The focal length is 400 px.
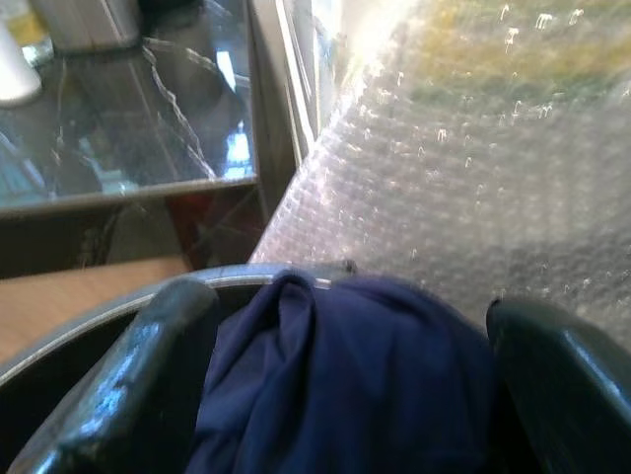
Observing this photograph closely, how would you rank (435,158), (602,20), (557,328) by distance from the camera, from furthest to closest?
(435,158) > (602,20) > (557,328)

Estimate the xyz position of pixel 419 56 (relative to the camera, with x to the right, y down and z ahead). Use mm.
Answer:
(36, -64, 143)

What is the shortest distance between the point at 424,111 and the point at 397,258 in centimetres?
7.7

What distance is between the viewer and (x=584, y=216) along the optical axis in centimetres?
16.3

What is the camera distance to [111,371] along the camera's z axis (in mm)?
63

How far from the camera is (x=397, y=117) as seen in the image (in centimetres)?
16.2

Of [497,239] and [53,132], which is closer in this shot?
[497,239]

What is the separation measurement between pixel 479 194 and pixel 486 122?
0.028 meters

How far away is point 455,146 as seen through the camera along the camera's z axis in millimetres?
157

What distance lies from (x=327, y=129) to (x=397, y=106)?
56 mm

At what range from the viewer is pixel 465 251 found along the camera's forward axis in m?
0.182

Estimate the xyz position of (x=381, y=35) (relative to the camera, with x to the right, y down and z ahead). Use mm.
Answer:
(23, -76, 151)

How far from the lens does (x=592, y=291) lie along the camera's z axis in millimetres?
192

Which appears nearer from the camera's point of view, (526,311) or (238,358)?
(526,311)

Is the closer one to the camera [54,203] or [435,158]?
[435,158]

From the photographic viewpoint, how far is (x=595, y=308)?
199 mm

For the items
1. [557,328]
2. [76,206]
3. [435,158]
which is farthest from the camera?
[76,206]

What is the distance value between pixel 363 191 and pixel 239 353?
0.094 meters

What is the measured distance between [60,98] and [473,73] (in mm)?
553

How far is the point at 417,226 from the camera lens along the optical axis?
7.29 inches

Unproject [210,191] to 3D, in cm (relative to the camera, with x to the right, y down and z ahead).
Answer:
(-10.4, -4.3, 38.5)

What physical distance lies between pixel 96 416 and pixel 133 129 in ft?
1.521

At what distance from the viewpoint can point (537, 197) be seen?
156 mm
